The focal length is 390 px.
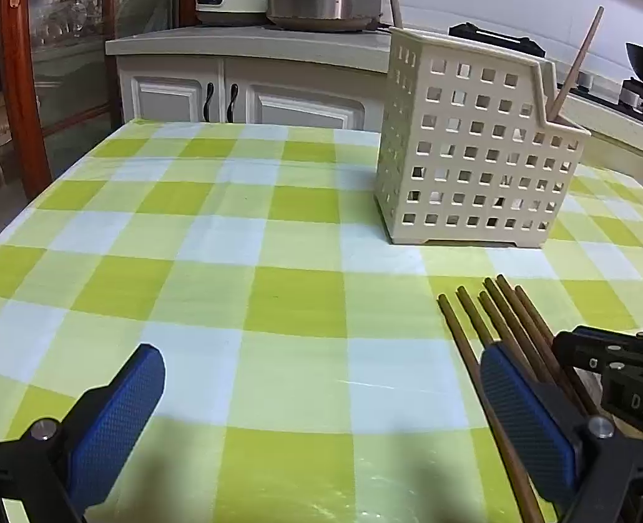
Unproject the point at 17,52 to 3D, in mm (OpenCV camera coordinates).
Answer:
(-762, -505, 626)

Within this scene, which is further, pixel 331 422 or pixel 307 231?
pixel 307 231

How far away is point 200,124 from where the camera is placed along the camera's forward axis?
18.40 inches

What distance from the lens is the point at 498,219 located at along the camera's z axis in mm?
267

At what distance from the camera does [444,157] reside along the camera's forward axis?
234 mm

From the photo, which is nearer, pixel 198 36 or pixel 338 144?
pixel 338 144

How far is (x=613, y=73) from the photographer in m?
0.79

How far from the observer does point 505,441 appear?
155 millimetres

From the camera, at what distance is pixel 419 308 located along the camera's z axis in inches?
8.97

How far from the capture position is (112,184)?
328 mm

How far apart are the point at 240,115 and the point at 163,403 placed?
0.72 m

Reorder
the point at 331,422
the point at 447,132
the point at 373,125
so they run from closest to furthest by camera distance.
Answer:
the point at 331,422 → the point at 447,132 → the point at 373,125

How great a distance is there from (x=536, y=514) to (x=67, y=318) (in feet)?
0.88

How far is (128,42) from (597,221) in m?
1.02

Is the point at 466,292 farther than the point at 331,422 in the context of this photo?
Yes

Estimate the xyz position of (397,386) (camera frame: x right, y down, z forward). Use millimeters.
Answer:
(38, 62, 183)

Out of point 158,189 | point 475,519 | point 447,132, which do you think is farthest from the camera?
point 158,189

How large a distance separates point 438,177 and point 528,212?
8.4 centimetres

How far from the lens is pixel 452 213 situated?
0.26 m

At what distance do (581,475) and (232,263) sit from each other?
22.6 cm

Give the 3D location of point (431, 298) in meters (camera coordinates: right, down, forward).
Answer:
(0.069, 0.024, 0.235)

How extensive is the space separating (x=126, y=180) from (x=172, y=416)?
0.854 ft

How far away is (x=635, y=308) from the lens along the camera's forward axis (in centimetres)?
23.1
